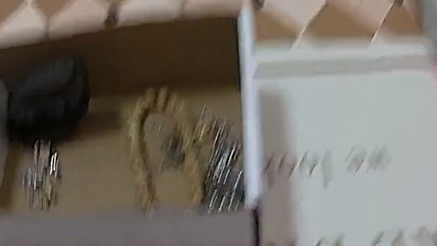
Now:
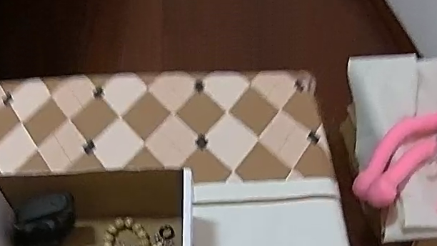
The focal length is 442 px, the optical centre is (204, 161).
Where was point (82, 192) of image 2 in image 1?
[98, 57]
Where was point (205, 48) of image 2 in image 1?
out of view
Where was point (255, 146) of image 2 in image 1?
[324, 7]
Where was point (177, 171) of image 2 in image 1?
[228, 18]
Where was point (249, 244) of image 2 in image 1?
[331, 123]
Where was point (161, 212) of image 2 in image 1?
[209, 77]
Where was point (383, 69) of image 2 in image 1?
out of view
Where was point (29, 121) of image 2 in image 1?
out of view
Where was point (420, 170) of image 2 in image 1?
out of view
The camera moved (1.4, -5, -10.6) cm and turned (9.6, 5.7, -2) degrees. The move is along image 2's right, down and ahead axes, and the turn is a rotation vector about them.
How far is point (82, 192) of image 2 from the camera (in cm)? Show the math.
In image 1: (98, 57)
Lens distortion: too large to triangulate
Depth ~ 37.3 cm
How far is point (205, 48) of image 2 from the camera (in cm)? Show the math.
In image 1: out of view, so can't triangulate
Depth ~ 127.6 cm
